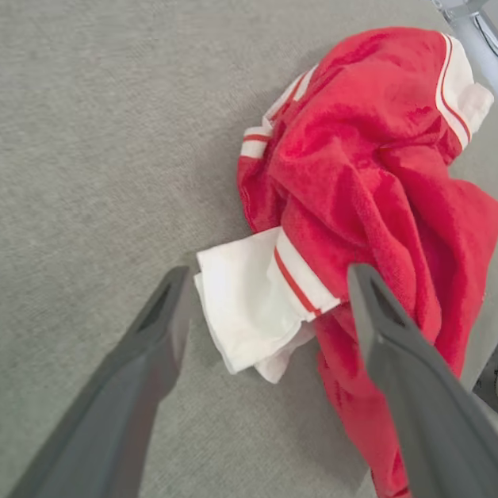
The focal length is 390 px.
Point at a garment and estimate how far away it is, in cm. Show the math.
Position in the image: (354, 144)
Opposite edges: (243, 203), (482, 293)
Size in the image = sqrt((482 - 243)**2 + (293 - 203)**2) = 255 px
Physical size ~ 13.6 cm
Distance = focal length * physical size / size in the image = 390 * 13.6 / 255 = 20.8 cm
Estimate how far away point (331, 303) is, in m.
0.176
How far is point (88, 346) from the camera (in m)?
0.166
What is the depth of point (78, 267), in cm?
17.5
